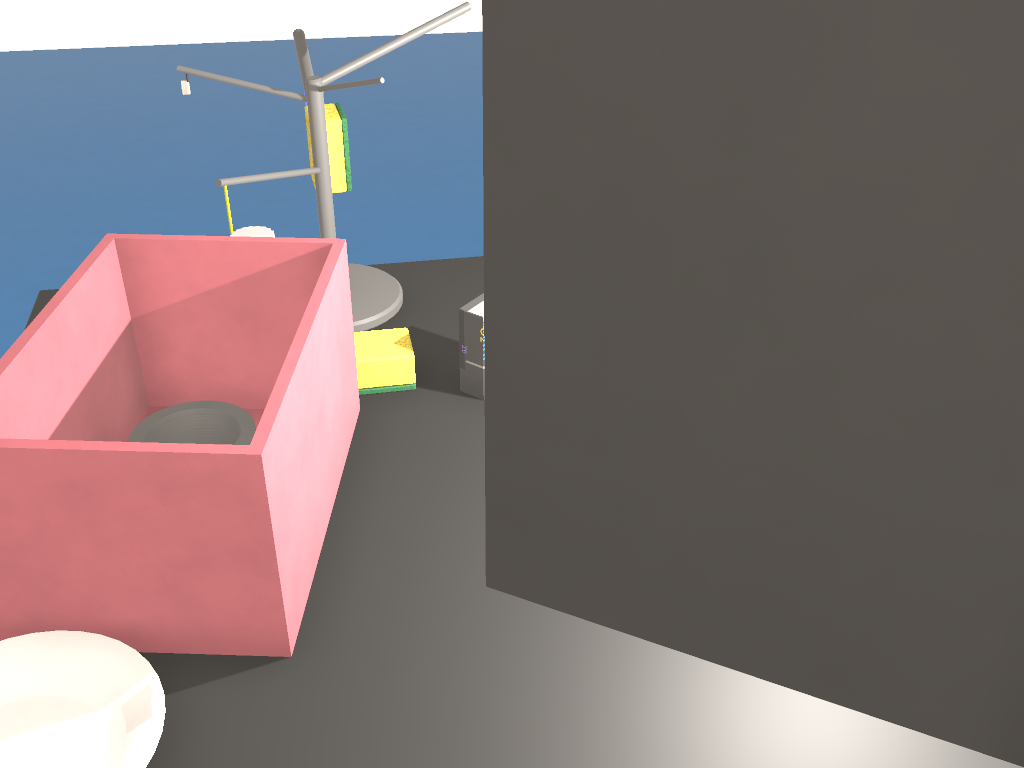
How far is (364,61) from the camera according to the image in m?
1.018

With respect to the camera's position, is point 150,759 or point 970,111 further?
point 150,759

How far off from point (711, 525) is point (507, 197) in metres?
0.174

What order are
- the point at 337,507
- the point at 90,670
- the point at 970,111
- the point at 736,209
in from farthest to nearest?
the point at 337,507 > the point at 90,670 > the point at 736,209 > the point at 970,111

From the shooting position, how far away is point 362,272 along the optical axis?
3.828 ft

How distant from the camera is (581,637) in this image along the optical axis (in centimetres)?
73.0

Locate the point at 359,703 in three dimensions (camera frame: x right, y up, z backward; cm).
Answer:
(-9.8, -20.6, -68.0)

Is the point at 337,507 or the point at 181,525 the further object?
the point at 337,507

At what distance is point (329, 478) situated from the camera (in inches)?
32.66

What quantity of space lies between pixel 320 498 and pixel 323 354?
0.357 ft

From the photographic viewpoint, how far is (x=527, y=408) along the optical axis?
49.1 centimetres

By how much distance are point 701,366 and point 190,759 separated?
41.6cm

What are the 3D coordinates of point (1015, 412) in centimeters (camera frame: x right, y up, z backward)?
(18.7, -1.1, -39.1)

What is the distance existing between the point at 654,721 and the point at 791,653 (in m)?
0.199

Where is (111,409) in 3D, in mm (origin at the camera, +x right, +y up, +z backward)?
(-332, -21, -874)

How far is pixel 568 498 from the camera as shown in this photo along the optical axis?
0.508 meters

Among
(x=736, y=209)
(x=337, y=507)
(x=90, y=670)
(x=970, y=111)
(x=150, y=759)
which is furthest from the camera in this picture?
(x=337, y=507)

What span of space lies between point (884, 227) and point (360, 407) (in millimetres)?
654

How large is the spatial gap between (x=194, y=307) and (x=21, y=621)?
30.5 cm

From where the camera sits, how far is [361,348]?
3.224 ft

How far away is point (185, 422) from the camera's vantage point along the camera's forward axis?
87.7 cm

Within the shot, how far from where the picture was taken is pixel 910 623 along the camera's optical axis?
1.504 ft
